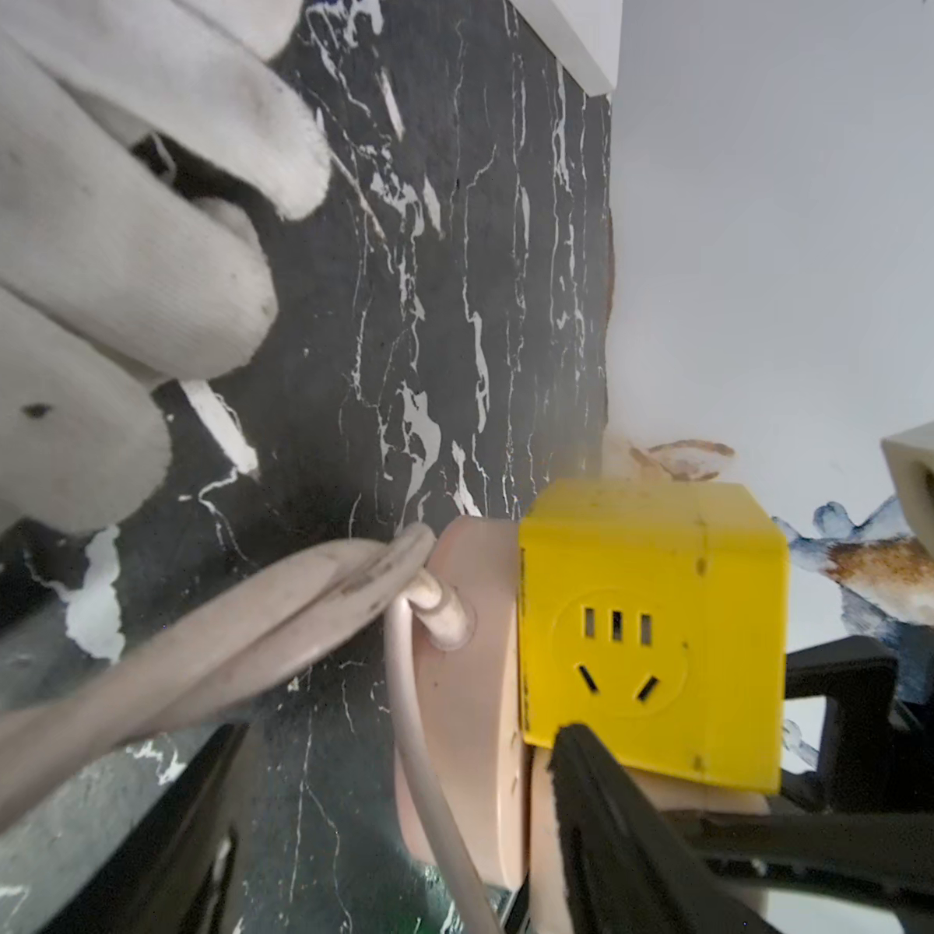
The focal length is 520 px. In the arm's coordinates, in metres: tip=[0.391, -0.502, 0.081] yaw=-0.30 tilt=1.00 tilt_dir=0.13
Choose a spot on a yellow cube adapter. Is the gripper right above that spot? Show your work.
Yellow cube adapter: at (655, 566)
Where the gripper would land: (203, 655)
Offset right in the image ≈ 0.055 m
Offset up in the image ≈ 0.024 m
Image right, in the arm's axes = (cos(yaw), sin(yaw)) = (cos(-0.30), sin(-0.30)) = (0.955, -0.296)
Image up, in the arm's axes = (-sin(yaw), cos(yaw)) = (0.296, 0.955)
Move = offset right * image right + offset up * image up = 0.055 * (0.955, -0.296) + 0.024 * (0.296, 0.955) = (0.060, 0.007) m
Target = tip + move = (0.391, -0.502) + (0.060, 0.007) = (0.451, -0.495) m
Length of the move = sqrt(0.060^2 + 0.007^2) = 0.060 m
Lined up (within 0.02 m)? 0.060 >= 0.02, so no
